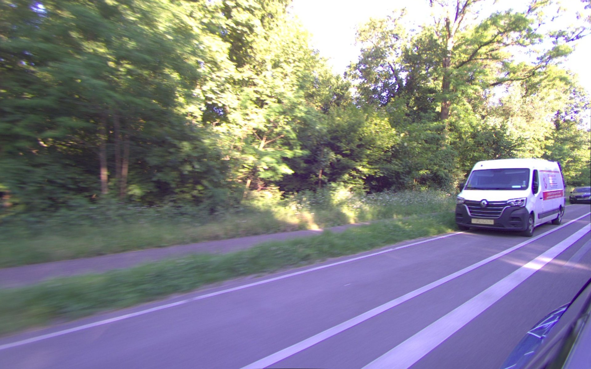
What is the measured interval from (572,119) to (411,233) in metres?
62.0

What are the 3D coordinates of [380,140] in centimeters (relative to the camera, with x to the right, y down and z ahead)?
(448, -196, 1542)

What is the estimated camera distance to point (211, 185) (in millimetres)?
11217

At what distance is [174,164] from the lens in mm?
10651

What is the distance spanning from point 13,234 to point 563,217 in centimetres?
1958

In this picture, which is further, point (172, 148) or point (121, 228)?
point (172, 148)

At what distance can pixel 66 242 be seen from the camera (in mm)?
6767

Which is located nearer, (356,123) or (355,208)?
(355,208)

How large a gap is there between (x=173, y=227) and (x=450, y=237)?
7.74 metres

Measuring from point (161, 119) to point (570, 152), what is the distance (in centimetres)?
5168

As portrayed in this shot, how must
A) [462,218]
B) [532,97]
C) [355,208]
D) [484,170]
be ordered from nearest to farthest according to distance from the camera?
[462,218], [484,170], [355,208], [532,97]

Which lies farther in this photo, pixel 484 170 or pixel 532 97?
pixel 532 97

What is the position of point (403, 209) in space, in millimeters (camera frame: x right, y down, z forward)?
(5577, 1359, 15283)

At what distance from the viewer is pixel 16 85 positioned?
8.36 meters

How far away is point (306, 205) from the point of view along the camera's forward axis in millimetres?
12398

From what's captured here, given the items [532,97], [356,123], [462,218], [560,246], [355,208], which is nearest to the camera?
[560,246]

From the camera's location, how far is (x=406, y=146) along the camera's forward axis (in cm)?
1753

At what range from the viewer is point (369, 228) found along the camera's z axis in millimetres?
8755

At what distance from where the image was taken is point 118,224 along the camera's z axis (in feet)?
27.6

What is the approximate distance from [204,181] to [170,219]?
161 cm

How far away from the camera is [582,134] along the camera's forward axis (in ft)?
161

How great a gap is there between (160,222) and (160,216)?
173 mm

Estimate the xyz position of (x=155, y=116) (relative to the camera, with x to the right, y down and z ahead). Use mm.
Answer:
(-5033, -2287, 11294)
